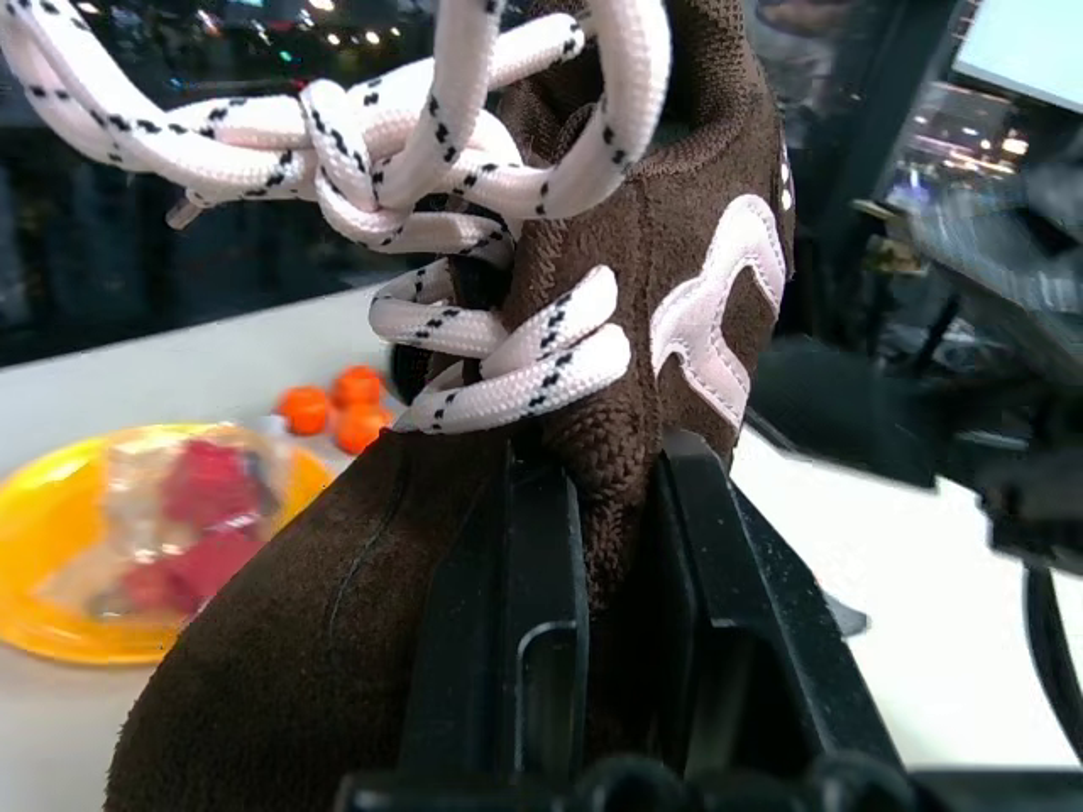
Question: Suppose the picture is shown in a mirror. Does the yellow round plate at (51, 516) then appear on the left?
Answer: No.

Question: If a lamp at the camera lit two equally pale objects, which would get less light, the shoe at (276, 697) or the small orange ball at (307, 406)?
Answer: The small orange ball.

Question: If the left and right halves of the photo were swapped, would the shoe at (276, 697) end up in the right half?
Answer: Yes.

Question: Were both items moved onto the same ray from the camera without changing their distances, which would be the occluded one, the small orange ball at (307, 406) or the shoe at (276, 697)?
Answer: The small orange ball.

